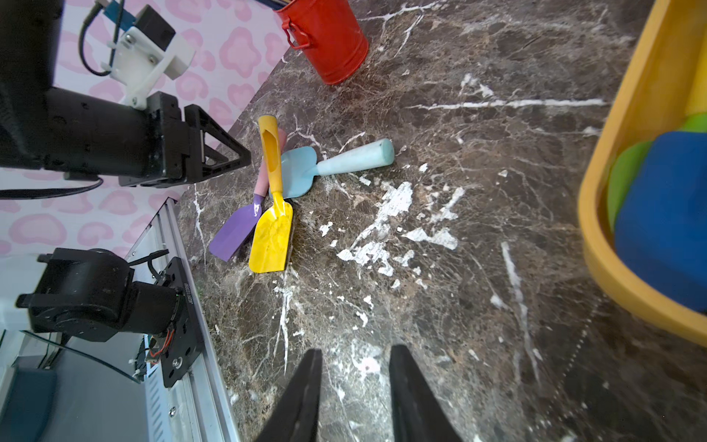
forward gap from fingertips along the approach axis to the pale blue shovel at (371, 155) - 19.6 cm.
the purple shovel at (239, 226) distance from fingertips - 31.3 cm.
approach-axis distance from the fingertips to the yellow shovel at (271, 240) - 21.6 cm.
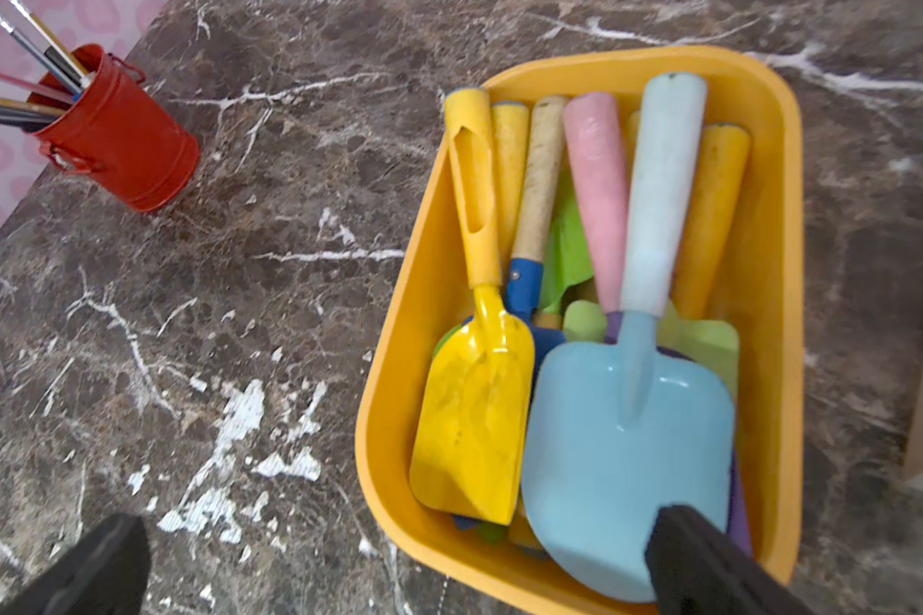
forward gap from fingertips along the approach axis to the storage box at (769, 379) - 9.4 cm.
